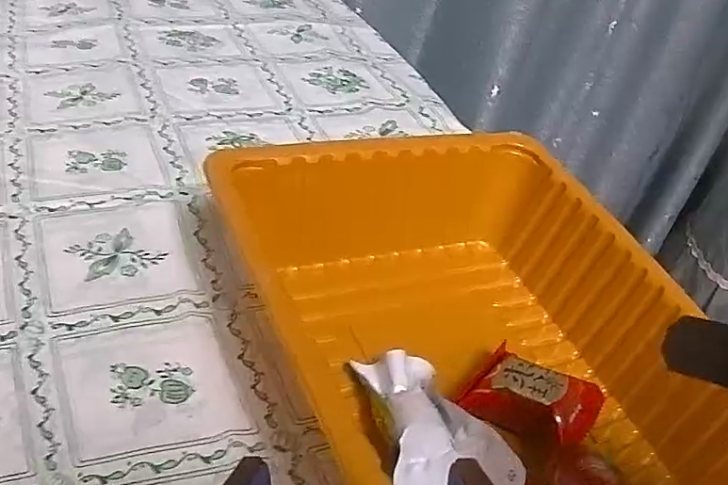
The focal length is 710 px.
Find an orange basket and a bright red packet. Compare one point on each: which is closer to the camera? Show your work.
Orange basket: pixel (440, 248), depth: about 42.8 cm
Bright red packet: pixel (524, 396), depth: about 31.4 cm
Comparison: 31.4 < 42.8
Answer: bright red packet
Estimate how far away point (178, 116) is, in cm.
46.9
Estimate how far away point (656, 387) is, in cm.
34.6
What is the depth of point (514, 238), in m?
0.430
